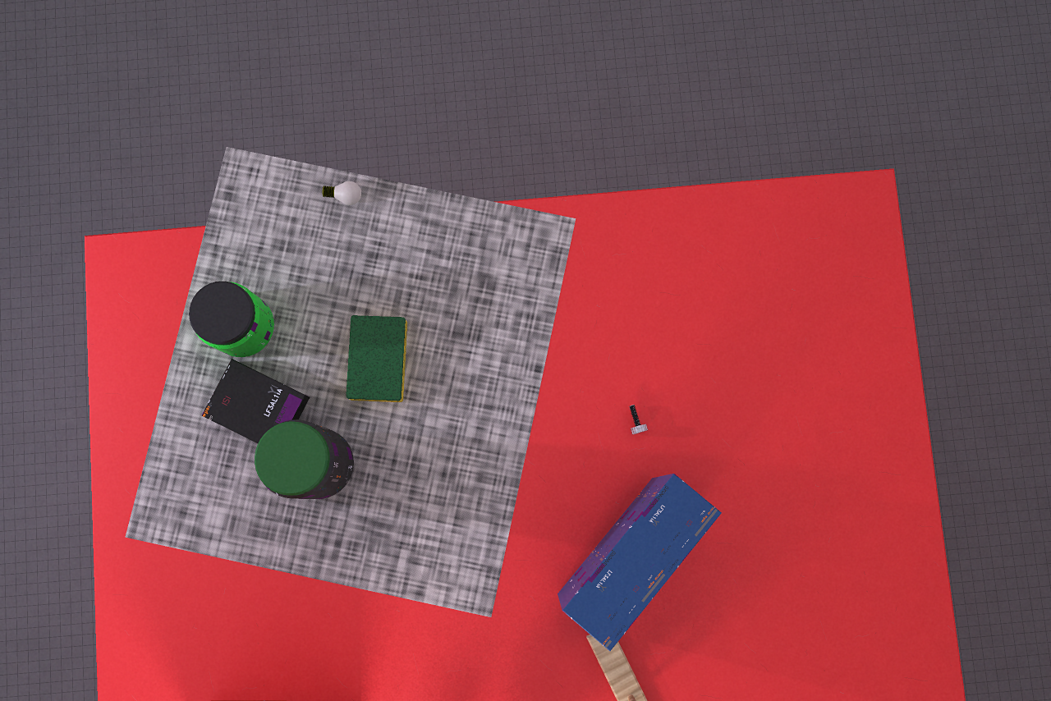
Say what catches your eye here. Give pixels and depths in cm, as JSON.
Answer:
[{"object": "box", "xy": [636, 558], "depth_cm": 105.5}]

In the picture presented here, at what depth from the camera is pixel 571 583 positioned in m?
1.188

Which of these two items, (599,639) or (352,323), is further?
(352,323)

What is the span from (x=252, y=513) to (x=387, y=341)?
250 millimetres

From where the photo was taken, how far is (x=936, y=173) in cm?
213.4

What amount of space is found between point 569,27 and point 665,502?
1.369 meters

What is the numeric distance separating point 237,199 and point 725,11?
1.245 meters

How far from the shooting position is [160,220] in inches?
83.87

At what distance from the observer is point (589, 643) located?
4.060 feet

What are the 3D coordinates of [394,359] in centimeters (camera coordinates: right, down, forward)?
(-15.0, 1.1, 125.6)

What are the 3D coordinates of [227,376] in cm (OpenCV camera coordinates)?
(-34.0, 3.0, 125.4)

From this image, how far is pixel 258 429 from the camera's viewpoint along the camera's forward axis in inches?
49.02

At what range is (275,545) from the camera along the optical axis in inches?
49.38

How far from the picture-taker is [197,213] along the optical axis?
2132mm

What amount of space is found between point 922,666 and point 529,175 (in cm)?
122.4

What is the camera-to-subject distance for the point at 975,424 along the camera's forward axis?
2.066m

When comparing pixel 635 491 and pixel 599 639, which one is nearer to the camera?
pixel 599 639

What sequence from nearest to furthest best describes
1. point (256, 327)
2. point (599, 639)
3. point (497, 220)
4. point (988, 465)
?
point (599, 639), point (256, 327), point (497, 220), point (988, 465)
